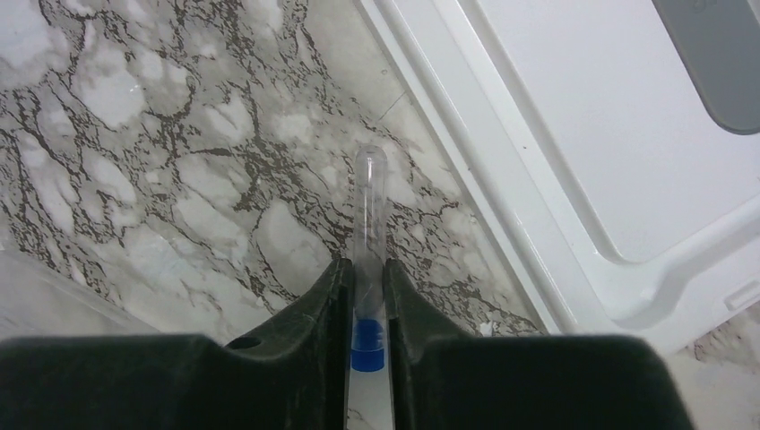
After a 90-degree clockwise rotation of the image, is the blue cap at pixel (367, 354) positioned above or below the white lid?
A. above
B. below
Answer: A
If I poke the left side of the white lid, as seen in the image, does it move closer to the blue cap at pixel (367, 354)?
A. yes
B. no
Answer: B
